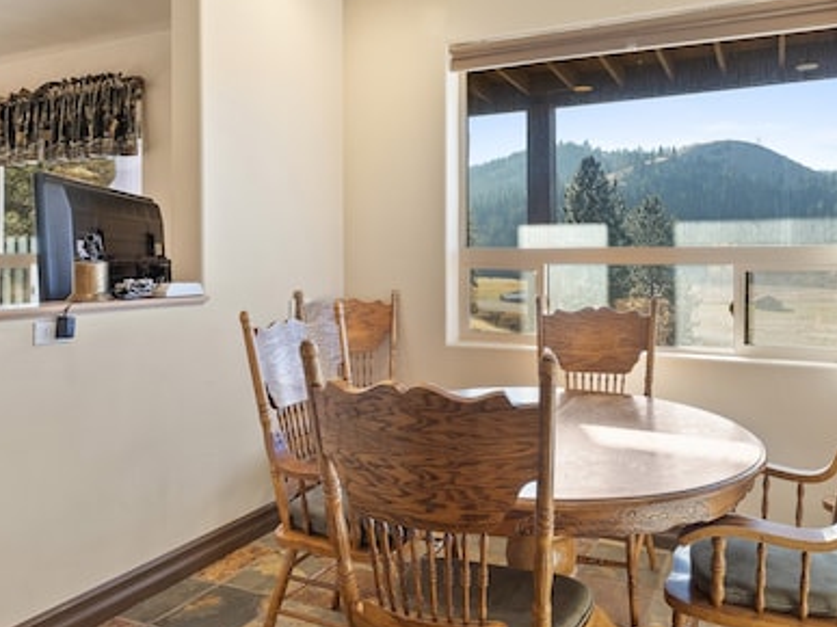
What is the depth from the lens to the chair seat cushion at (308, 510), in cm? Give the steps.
Edge pixels: (319, 484), (318, 535)
Real span parallel to the image plane ≈ 14.8 cm
Span in pixels = √((319 - 318)² + (535 - 484)²) = 51 px
Focal length ≈ 630 px
Distance from the camera = focal length × real span / span in pixels = 630 × 14.8 / 51 = 182.8 cm
